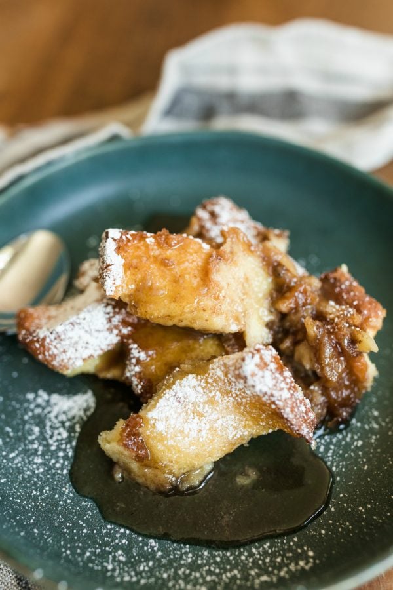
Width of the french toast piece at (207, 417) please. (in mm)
46 mm
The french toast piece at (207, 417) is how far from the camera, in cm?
40.9 cm
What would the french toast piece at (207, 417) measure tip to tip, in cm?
9.3 cm
